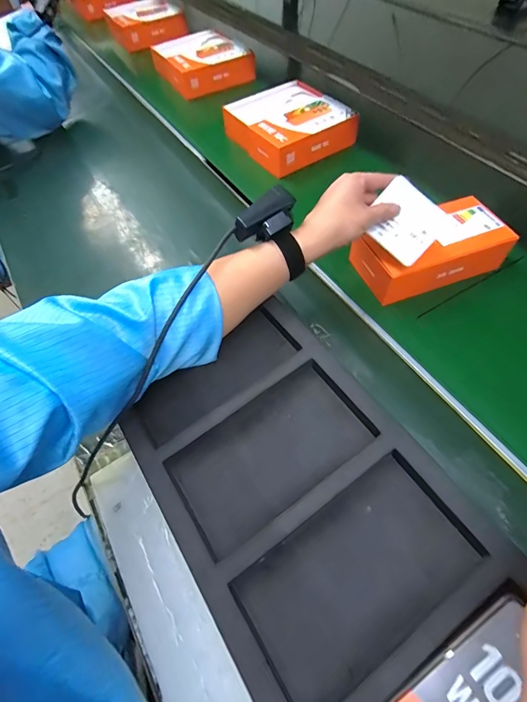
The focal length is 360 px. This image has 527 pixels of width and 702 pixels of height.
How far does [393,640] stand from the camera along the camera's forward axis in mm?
252

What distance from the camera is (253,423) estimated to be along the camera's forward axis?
361 millimetres

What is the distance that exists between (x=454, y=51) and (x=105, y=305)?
5.121 feet

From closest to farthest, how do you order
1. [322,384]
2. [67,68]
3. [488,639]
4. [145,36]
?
[488,639], [322,384], [67,68], [145,36]

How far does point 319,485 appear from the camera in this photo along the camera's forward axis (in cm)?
30.9

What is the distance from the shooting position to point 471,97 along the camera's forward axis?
118.3 centimetres

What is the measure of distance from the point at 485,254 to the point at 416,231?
0.12 meters

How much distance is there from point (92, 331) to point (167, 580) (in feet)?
0.81

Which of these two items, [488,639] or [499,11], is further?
[499,11]

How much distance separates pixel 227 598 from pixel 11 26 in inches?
41.80

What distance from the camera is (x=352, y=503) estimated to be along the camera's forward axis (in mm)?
317

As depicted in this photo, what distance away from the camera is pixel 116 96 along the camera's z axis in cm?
86.1

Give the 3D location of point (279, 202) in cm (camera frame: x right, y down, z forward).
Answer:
(1.7, -15.5, 37.2)

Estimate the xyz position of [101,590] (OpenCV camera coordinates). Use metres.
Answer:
(-0.189, 0.280, 0.414)

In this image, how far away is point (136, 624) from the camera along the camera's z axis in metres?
0.33

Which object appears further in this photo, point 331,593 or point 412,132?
point 412,132

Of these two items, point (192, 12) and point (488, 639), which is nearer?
point (488, 639)

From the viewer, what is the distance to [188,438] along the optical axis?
13.44 inches

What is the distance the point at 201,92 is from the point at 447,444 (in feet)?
2.98

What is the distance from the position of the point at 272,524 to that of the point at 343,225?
303 millimetres

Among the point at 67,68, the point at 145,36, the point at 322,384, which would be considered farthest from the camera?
the point at 145,36

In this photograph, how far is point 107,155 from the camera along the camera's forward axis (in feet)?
2.54

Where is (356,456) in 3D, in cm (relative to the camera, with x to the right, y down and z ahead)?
(8.3, 9.4, 31.7)
